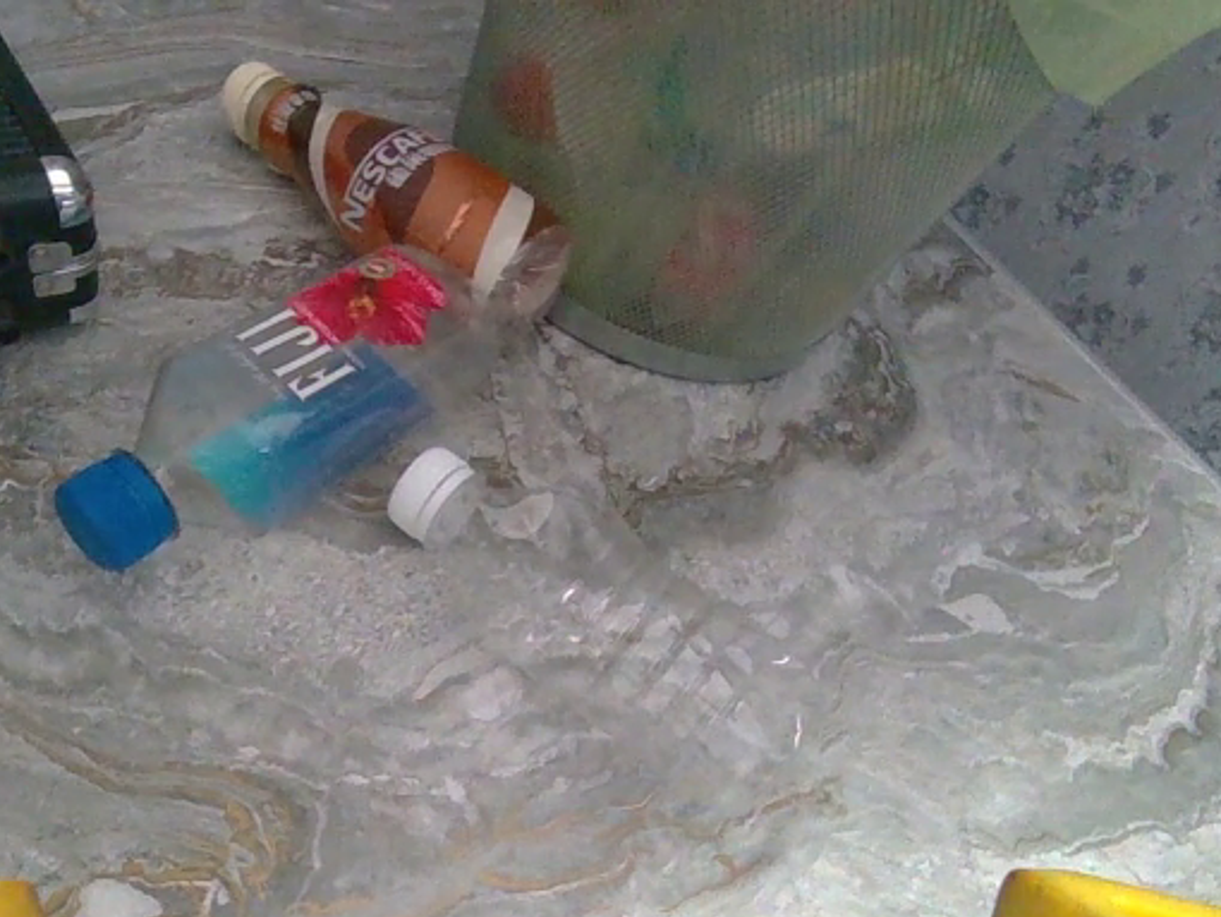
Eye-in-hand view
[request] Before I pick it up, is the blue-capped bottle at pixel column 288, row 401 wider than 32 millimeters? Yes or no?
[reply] Yes
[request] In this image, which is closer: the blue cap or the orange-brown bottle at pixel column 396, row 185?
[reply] The blue cap
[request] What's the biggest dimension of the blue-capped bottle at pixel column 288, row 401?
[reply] About 159 millimeters
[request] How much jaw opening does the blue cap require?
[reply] About 30 millimeters
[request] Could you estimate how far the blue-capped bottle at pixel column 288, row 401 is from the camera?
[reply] About 290 millimeters
